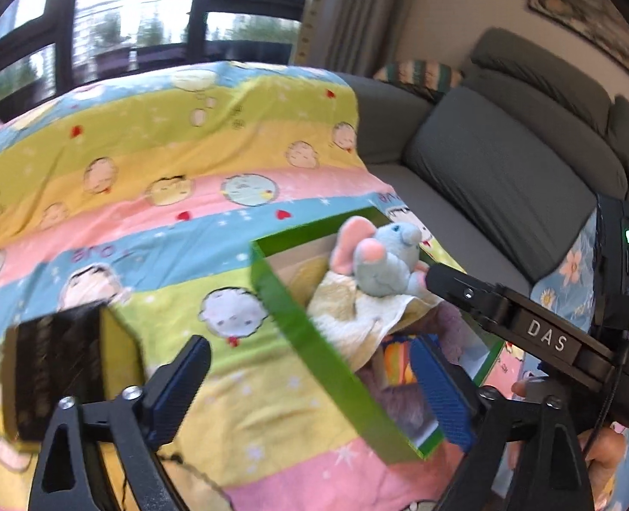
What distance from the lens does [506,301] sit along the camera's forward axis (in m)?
0.092

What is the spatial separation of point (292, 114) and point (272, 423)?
0.554m

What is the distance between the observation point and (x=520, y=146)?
526 mm

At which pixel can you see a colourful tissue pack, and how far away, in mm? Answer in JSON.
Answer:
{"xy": [395, 361], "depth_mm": 220}

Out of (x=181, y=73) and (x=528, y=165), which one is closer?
(x=181, y=73)

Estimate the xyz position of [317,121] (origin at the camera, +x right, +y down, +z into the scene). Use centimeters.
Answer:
(0.8, -30.6, 55.4)

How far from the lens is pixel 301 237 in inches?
12.75

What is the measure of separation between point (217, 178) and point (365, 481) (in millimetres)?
513

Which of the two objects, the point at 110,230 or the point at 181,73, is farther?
the point at 181,73

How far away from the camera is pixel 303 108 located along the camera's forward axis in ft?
1.714

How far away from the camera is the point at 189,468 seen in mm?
163

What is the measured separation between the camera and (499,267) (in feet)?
1.698

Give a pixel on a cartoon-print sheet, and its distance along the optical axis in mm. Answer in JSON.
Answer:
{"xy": [176, 150], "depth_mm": 433}

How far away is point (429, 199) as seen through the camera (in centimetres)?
64.1

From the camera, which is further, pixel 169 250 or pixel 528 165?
pixel 528 165

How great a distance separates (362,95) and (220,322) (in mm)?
641

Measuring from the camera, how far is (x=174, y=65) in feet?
2.572

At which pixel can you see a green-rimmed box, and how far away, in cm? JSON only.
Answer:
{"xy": [314, 348], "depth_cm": 23.1}

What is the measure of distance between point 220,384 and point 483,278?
502mm

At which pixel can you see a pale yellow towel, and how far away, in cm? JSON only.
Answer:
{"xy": [348, 313], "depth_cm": 25.9}

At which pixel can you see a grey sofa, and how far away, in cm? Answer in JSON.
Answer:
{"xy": [507, 172], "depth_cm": 54.1}

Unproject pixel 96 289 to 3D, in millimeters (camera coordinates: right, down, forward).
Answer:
(-282, 41, 256)
